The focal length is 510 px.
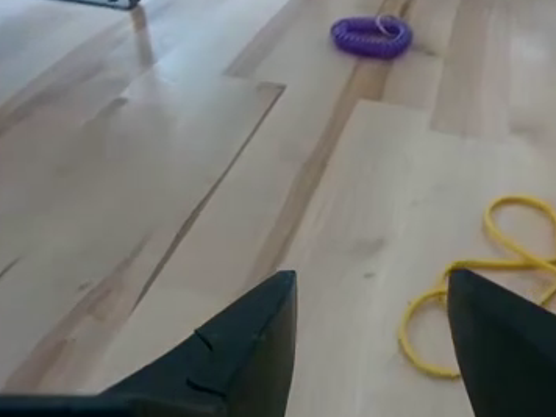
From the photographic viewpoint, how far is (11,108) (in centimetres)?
29.3

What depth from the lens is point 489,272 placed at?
195 mm

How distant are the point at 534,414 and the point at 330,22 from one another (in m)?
0.349

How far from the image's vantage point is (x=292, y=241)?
8.34 inches

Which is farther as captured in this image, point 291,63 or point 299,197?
point 291,63

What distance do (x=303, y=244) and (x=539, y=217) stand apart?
0.107m

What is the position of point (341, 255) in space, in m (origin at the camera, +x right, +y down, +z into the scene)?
(0.026, 0.019, 0.206)

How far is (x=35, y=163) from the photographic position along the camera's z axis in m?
0.255

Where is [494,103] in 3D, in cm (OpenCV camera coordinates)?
(12.8, -6.2, 28.7)

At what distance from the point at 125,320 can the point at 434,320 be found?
0.364ft

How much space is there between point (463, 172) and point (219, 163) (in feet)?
0.393

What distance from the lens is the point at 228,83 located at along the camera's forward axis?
0.309 meters

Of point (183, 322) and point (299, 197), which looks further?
point (299, 197)

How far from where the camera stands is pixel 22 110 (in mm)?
291

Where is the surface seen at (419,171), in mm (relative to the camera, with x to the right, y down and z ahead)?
(70, -18, 243)

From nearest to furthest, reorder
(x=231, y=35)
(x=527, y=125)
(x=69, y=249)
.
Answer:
(x=69, y=249) → (x=527, y=125) → (x=231, y=35)

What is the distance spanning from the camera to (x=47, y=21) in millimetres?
378

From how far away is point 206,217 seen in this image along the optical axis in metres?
0.224

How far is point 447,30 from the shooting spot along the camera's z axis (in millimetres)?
364

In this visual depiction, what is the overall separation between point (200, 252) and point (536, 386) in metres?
0.156

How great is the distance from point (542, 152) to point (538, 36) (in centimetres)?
15.2

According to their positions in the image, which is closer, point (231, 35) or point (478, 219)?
point (478, 219)

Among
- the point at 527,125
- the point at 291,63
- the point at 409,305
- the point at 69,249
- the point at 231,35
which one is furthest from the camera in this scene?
the point at 231,35
